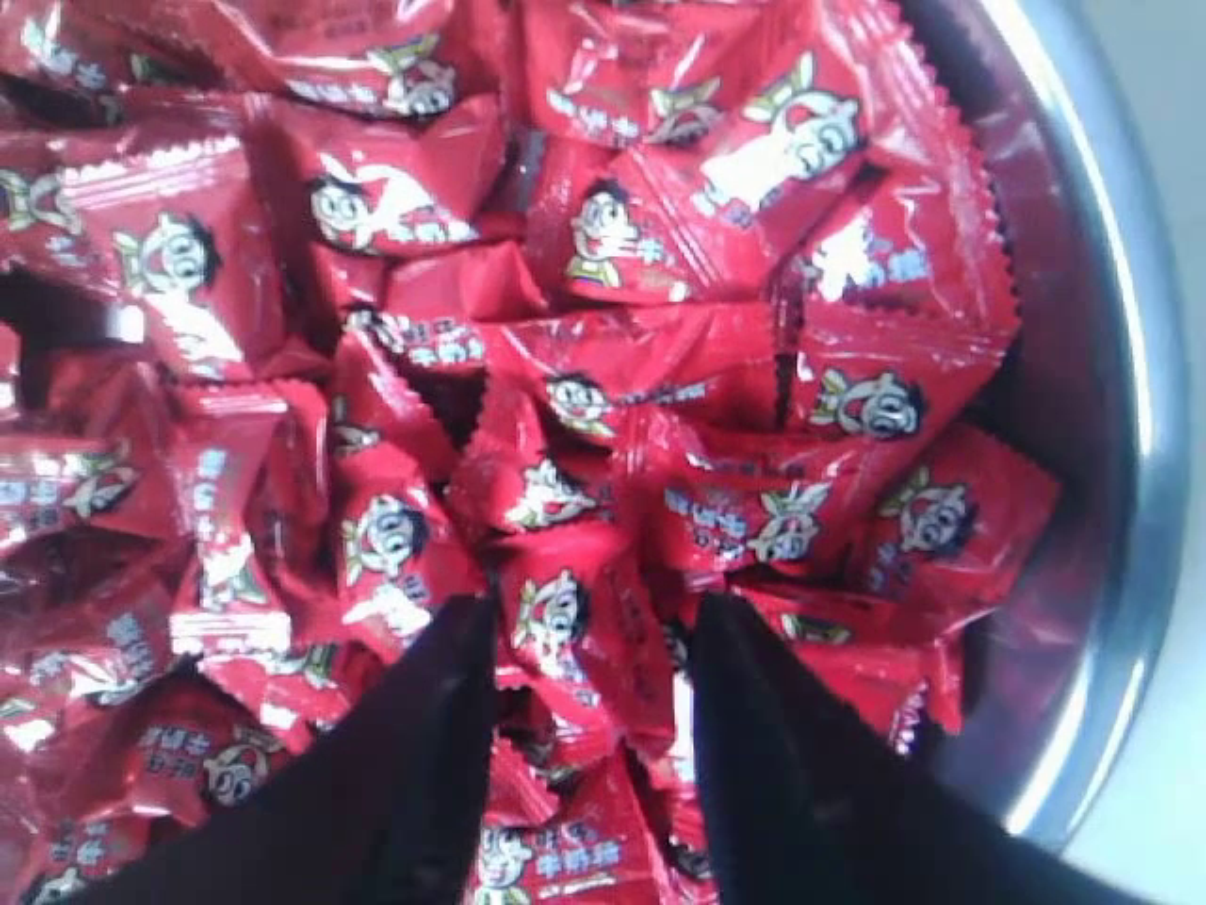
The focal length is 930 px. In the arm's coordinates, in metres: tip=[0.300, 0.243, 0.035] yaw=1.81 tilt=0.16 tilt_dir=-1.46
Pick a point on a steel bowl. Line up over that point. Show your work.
Steel bowl: pixel (1086, 396)
Spot straight below the gripper: (619, 572)
Error right in the picture: about 0.060 m
Error up in the picture: about 0.033 m
Picture right, in the arm's axes = (cos(yaw), sin(yaw)) = (cos(1.81), sin(1.81)) = (-0.237, 0.972)
Picture up, in the arm's axes = (-sin(yaw), cos(yaw)) = (-0.972, -0.237)
Move = error right * picture right + error up * picture up = 0.060 * (-0.237, 0.972) + 0.033 * (-0.972, -0.237) = (-0.046, 0.050) m
Target = tip + move = (0.300, 0.243) + (-0.046, 0.050) = (0.254, 0.293) m
Length of the move = sqrt((-0.046)^2 + 0.050^2) = 0.068 m
Lined up to begin with (within 0.02 m)? 0.068 >= 0.02, so no
